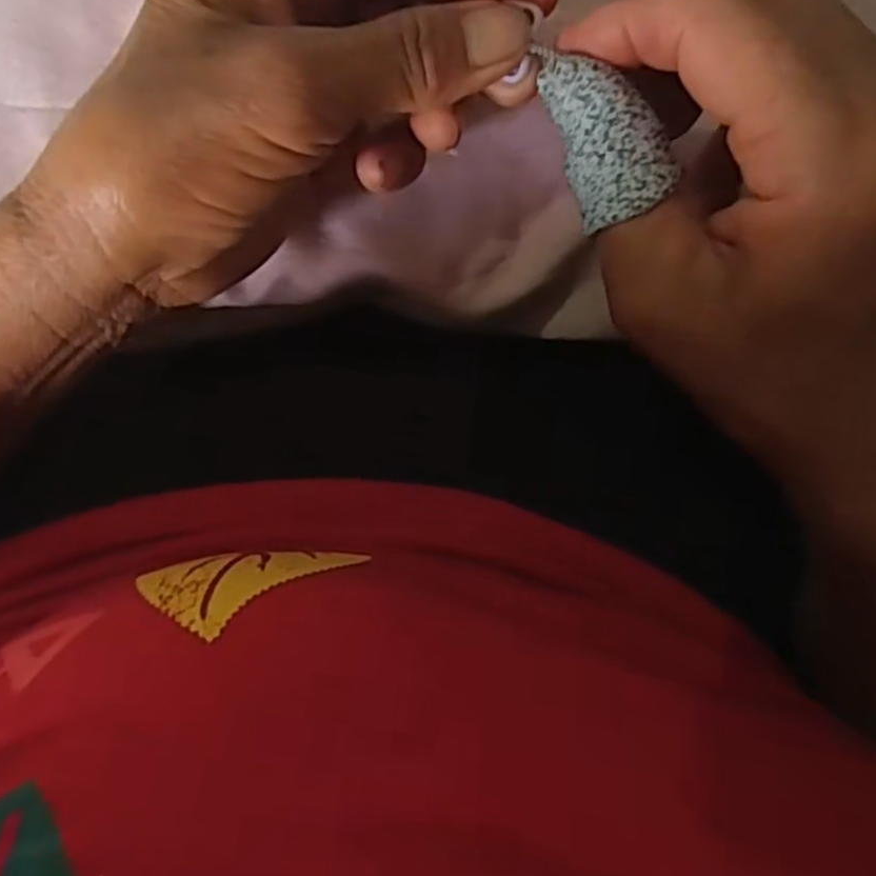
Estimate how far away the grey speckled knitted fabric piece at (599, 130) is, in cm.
18.4
